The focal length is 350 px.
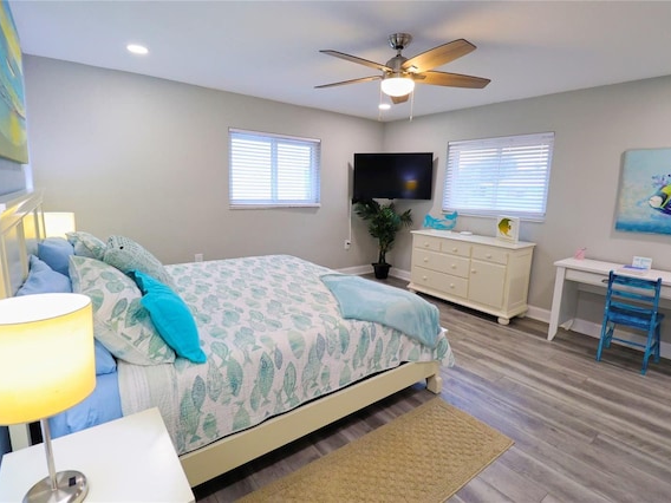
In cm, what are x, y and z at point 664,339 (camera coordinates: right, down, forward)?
(293, 78, 313)

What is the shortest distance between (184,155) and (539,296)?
13.7 feet

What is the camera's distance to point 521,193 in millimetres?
4068

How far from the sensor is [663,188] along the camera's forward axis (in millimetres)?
3057

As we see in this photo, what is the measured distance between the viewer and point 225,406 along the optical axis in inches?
62.4

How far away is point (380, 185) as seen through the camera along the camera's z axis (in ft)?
16.9

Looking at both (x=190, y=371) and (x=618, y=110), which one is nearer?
(x=190, y=371)

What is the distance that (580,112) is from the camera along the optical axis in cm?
350

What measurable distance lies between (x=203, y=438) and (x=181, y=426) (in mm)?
129

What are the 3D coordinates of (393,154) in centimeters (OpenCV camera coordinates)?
(83, -139, 505)

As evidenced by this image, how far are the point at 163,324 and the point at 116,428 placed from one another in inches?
17.3

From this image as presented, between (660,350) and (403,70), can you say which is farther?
(660,350)

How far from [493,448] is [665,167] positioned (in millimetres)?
2881

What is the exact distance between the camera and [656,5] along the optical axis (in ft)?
6.23

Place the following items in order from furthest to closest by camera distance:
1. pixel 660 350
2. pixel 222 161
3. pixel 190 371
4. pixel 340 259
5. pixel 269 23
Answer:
pixel 340 259 > pixel 222 161 > pixel 660 350 > pixel 269 23 > pixel 190 371

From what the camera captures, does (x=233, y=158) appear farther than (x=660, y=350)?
Yes

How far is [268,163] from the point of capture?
4.52m

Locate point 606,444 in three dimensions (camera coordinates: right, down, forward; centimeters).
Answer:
(157, 112, 204)

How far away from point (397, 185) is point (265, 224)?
1.96m

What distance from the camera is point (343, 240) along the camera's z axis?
213 inches

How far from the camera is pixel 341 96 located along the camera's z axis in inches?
157

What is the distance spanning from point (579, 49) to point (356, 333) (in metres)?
2.55

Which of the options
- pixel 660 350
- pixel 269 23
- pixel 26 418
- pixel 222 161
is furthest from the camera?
pixel 222 161
